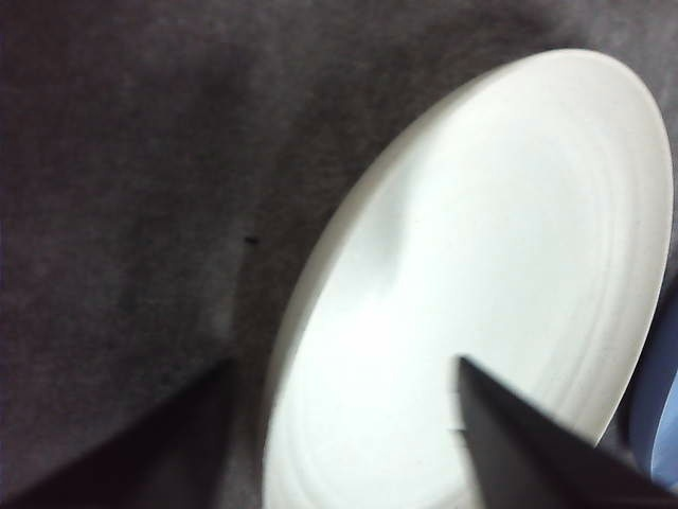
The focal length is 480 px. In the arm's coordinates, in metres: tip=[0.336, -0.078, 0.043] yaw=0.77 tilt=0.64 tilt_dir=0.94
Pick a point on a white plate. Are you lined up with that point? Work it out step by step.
White plate: pixel (477, 277)
Spot straight below the gripper: (311, 345)
Error right in the image ≈ 0.071 m
Error up in the image ≈ 0.006 m
Image right, in the arm's axes = (cos(yaw), sin(yaw)) = (cos(0.77), sin(0.77)) = (0.718, 0.696)
Image up, in the arm's axes = (-sin(yaw), cos(yaw)) = (-0.696, 0.718)
Move = error right * image right + error up * image up = 0.071 * (0.718, 0.696) + 0.006 * (-0.696, 0.718) = (0.047, 0.054) m
Goal = tip + move = (0.336, -0.078) + (0.047, 0.054) = (0.383, -0.024) m
Length of the move = sqrt(0.047^2 + 0.054^2) = 0.072 m
Lined up (within 0.02 m)? 0.072 >= 0.02, so no
